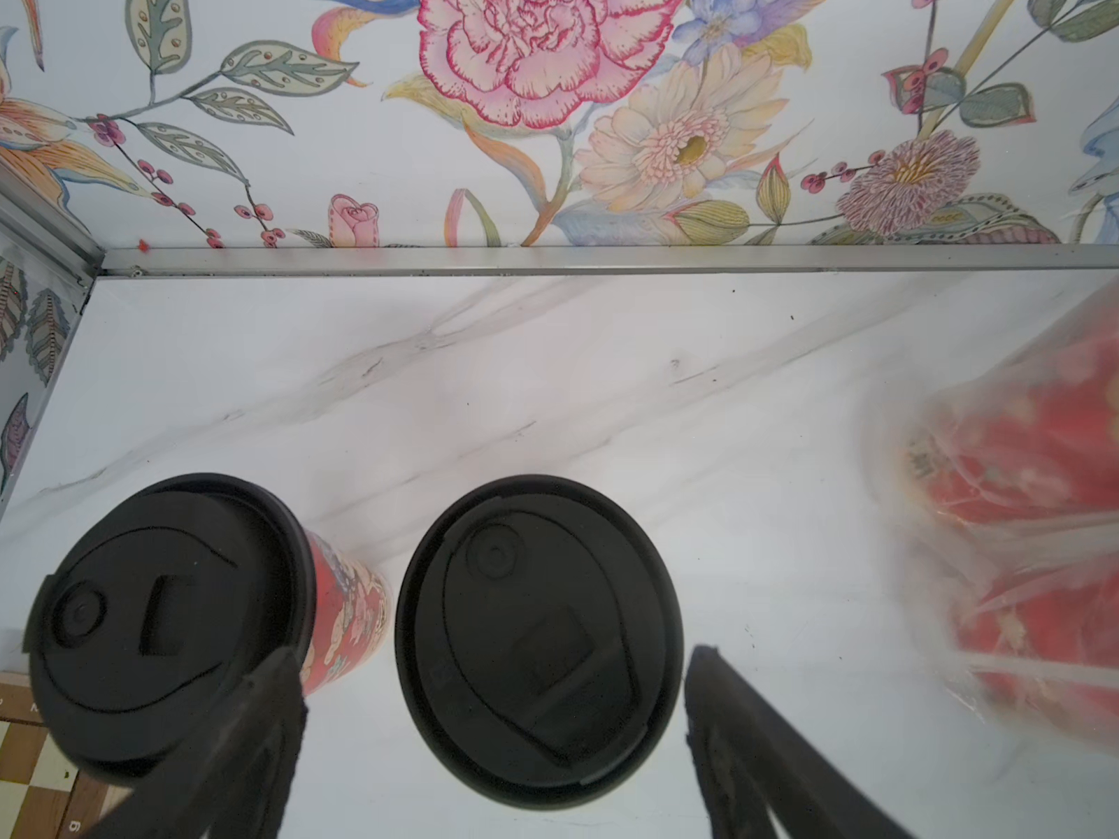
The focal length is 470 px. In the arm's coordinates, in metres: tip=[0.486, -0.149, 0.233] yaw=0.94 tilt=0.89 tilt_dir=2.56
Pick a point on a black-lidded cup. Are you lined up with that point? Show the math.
Black-lidded cup: pixel (538, 640)
Spot straight below the gripper: (503, 662)
Gap right in the image ≈ 0.010 m
Gap up in the image ≈ 0.005 m
Image right, in the arm's axes = (cos(yaw), sin(yaw)) = (cos(0.94), sin(0.94)) = (0.590, 0.808)
Image up, in the arm's axes = (-sin(yaw), cos(yaw)) = (-0.808, 0.590)
Move = gap right × image right + gap up × image up = 0.010 × (0.590, 0.808) + 0.005 × (-0.808, 0.590) = (0.002, 0.011) m
New position = tip + move = (0.486, -0.149) + (0.002, 0.011) = (0.488, -0.138) m
Length of the move = √(0.002² + 0.011²) = 0.011 m
Lined up (within 0.02 m)? 0.011 < 0.02, so yes
